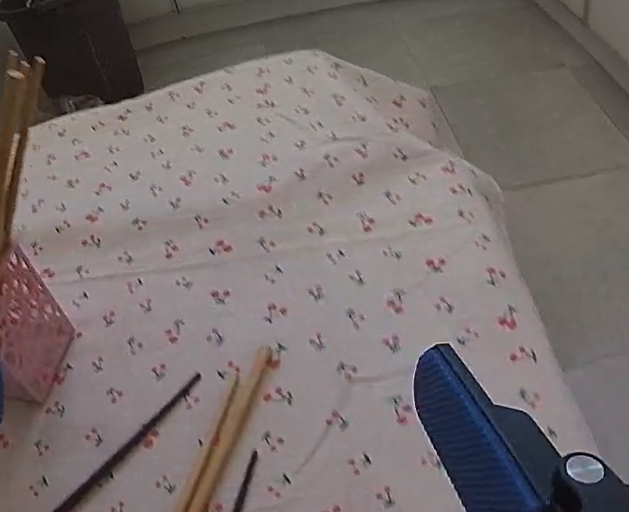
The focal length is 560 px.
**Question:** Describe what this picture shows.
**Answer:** A blue and black gripper finger is above a table covered with a cherry-print cloth, with light and dark sticks lying on it, a pink holder of sticks at the left, and a dark bin on the tiled floor behind.

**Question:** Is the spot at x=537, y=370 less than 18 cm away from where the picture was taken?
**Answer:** no

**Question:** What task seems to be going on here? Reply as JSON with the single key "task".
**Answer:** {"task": "picking up sticks from the table, probably to put them in the holder"}

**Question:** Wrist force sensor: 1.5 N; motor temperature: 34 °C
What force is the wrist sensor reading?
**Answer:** 1.5 N

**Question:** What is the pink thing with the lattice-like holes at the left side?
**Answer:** It is a pink perforated holder with sticks standing in it.

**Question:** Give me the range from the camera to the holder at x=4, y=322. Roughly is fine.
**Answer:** roughly 30 cm

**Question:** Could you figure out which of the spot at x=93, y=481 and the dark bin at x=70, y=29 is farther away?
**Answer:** the dark bin

